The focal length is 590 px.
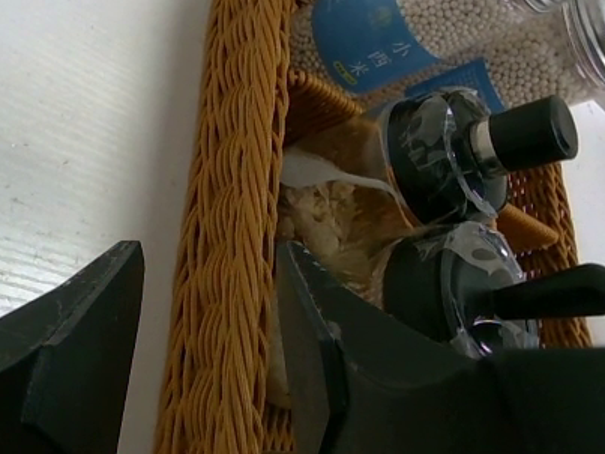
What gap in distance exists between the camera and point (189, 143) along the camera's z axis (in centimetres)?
28.9

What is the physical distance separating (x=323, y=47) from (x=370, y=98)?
0.041 metres

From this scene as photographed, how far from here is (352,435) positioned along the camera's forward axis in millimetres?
71

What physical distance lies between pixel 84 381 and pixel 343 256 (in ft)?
0.543

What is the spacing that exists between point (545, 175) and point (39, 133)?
1.193ft

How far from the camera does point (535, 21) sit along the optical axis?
0.301m

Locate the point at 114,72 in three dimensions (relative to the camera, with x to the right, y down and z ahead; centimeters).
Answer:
(-8.9, -7.3, 26.5)

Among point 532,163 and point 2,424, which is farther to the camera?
point 532,163

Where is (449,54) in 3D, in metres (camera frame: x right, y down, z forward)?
(0.071, -0.084, 0.289)

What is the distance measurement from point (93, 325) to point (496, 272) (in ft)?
0.519

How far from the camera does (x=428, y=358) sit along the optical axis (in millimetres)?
77

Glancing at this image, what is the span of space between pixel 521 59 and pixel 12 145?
0.812ft

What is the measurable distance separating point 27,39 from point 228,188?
10.9cm

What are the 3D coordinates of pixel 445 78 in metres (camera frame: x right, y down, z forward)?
(0.078, -0.082, 0.332)

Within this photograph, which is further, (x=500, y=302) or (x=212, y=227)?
(x=212, y=227)

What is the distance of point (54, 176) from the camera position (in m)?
0.231

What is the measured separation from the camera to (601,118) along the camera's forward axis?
810 millimetres

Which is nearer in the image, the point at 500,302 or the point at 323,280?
the point at 323,280

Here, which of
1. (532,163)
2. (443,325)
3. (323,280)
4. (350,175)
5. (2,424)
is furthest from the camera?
(350,175)

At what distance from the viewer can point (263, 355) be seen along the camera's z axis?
21.3cm

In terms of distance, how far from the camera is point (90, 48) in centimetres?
25.8

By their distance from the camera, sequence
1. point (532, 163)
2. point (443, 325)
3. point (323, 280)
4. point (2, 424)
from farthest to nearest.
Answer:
1. point (532, 163)
2. point (443, 325)
3. point (323, 280)
4. point (2, 424)

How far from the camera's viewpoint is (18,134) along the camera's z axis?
22.3 cm
